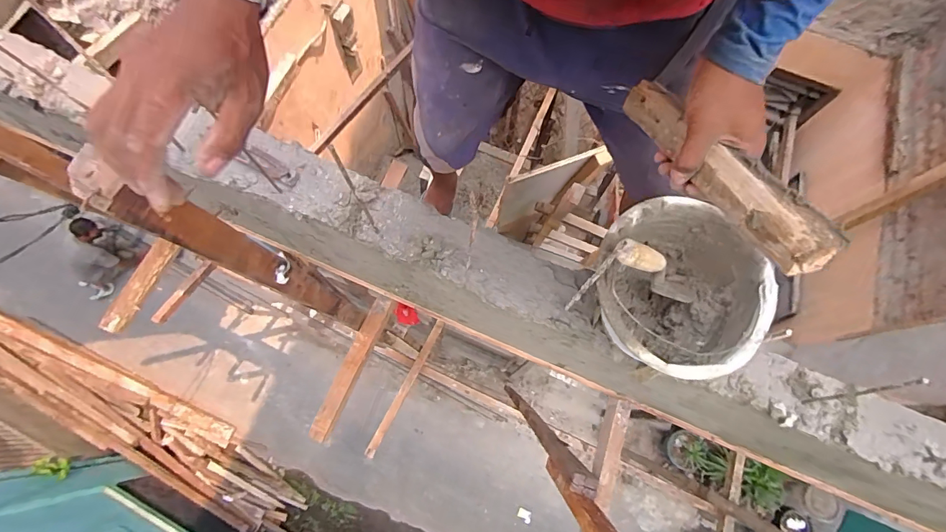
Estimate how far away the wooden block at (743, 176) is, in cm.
40.9
